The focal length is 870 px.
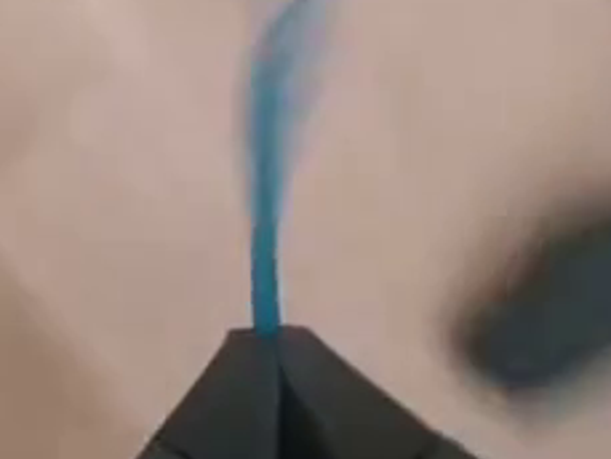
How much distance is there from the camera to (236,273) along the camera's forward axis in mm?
185

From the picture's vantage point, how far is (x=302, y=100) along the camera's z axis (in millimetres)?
186

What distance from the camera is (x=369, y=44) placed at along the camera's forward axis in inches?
7.45

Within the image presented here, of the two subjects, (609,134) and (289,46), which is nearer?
(289,46)

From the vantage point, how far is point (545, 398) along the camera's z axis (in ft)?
0.688

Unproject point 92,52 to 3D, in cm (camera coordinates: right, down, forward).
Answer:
(-4.3, -3.6, 17.2)

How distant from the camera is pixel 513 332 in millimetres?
204

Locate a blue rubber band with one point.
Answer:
(268,148)

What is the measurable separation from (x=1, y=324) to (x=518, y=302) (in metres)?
0.114

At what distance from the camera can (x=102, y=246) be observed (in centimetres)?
17.6

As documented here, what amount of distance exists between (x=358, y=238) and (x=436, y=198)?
0.020m

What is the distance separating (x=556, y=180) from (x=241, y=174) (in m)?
0.072

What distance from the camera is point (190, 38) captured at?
0.178 meters

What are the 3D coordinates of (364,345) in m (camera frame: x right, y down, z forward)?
(0.012, 0.025, 0.196)

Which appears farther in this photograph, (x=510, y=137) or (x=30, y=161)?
(x=510, y=137)

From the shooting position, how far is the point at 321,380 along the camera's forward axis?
0.088m
